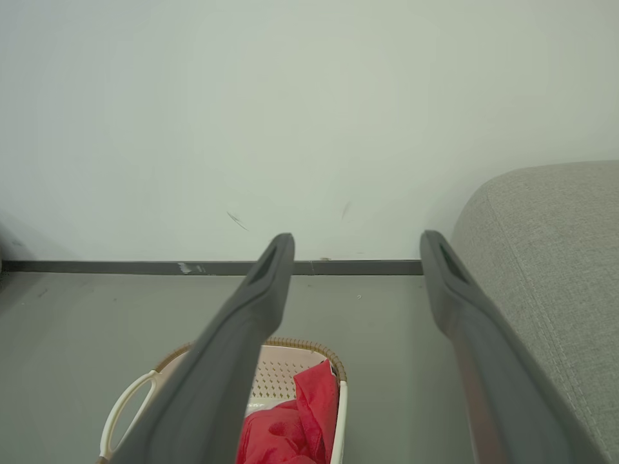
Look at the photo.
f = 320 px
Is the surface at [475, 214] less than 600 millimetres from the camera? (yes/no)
Yes.

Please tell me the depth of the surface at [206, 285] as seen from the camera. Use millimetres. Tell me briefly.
Looks like 828 millimetres.

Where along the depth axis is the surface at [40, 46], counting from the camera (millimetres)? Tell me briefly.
Estimated at 576 millimetres.

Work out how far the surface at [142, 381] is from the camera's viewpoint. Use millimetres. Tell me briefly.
Around 451 millimetres.

